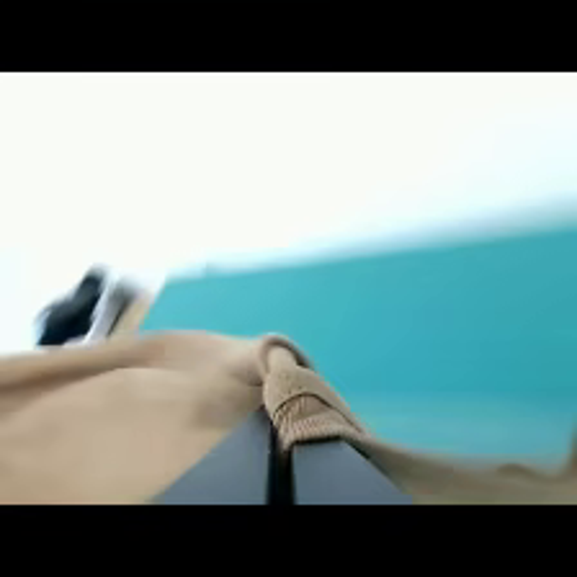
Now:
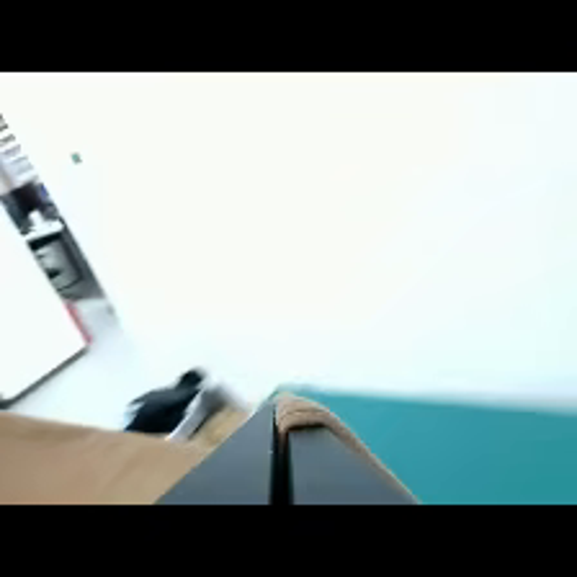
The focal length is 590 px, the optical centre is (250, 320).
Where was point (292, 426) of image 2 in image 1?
on the gripper
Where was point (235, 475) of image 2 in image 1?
on the gripper
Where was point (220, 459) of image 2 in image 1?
on the gripper
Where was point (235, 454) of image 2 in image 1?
on the gripper
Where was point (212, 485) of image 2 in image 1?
on the gripper
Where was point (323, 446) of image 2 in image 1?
on the gripper
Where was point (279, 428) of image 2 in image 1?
on the gripper
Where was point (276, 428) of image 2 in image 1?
on the gripper
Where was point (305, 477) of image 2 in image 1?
on the gripper
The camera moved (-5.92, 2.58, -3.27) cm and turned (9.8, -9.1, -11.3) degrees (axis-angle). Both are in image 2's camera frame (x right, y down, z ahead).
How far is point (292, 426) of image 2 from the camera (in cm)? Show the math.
Same point in image 1: it moves with the camera, so can't triangulate
Estimated depth ≈ 14.8 cm
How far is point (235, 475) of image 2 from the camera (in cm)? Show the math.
Same point in image 1: it moves with the camera, so can't triangulate
Estimated depth ≈ 11.8 cm
